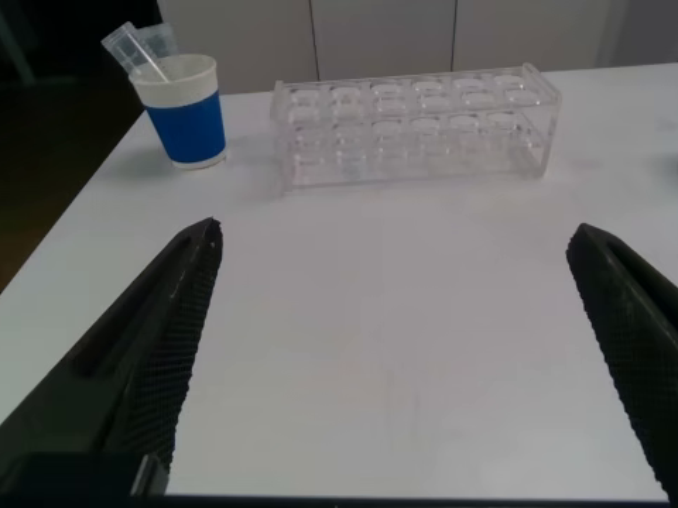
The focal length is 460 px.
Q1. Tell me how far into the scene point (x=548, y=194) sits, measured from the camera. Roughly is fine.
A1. 384 millimeters

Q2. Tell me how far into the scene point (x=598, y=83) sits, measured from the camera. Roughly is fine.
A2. 539 millimeters

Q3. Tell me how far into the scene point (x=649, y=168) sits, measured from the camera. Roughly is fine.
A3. 399 millimeters

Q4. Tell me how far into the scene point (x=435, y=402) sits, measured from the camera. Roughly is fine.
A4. 246 millimeters

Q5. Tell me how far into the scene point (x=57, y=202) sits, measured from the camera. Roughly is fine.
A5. 1903 millimeters

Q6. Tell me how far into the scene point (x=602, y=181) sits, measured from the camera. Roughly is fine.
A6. 392 millimeters

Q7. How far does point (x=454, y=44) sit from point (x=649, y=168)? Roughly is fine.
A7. 1051 millimeters

